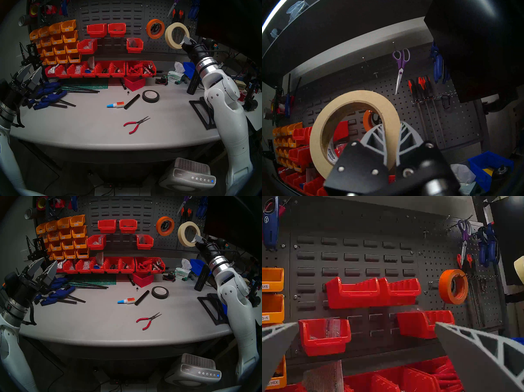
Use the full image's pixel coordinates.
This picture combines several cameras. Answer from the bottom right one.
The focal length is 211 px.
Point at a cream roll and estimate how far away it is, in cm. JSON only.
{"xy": [522, 277], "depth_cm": 47.9}
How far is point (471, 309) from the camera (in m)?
0.848
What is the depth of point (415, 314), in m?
0.603
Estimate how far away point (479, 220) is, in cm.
104.5
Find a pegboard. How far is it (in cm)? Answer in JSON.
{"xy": [428, 269], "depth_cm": 80.9}
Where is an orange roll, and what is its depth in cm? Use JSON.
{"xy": [451, 287], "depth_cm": 67.4}
